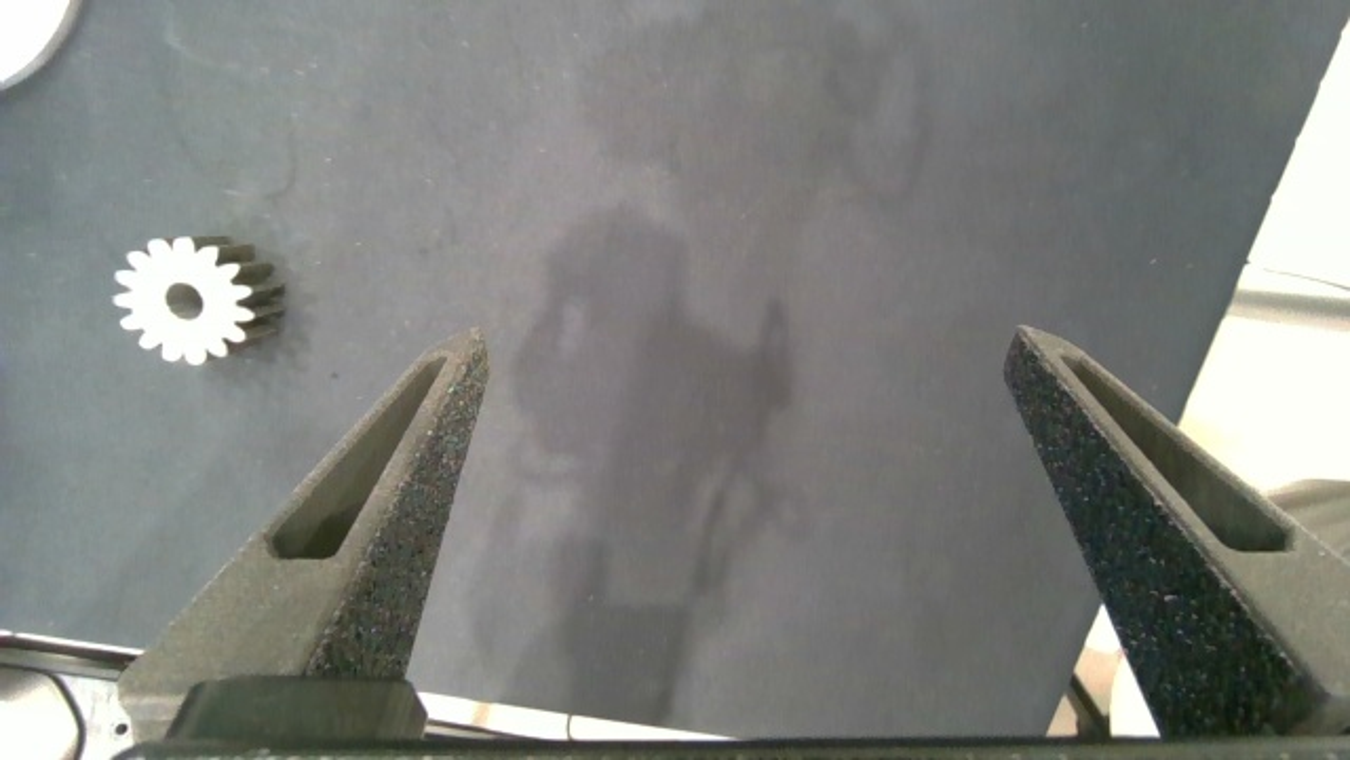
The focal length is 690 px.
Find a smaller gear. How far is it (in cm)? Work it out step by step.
Pixel: (199, 298)
Opposite edges: (199, 237), (199, 364)
Span in pixels = 364 - 237 = 127 px
Actual span ~ 5.1 cm
Depth = focal length * actual span / span in pixels = 690 * 5.1 / 127 = 27.7 cm
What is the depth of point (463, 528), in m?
0.337
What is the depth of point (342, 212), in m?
0.298
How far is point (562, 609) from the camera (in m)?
0.352
